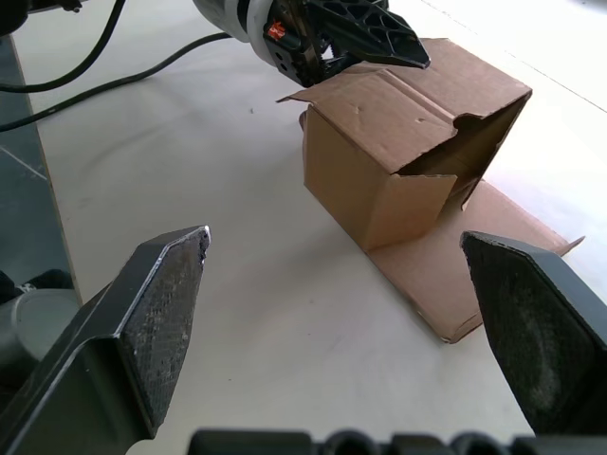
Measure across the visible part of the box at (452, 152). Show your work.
True size ≈ 12.4 cm
Endpoints: (351, 237), (529, 89)
Size in pixels = √((529 − 351)² + (237 − 89)²) = 231 px
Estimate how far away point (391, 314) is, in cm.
19.4
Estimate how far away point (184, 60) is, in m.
0.34
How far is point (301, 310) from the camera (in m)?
0.20
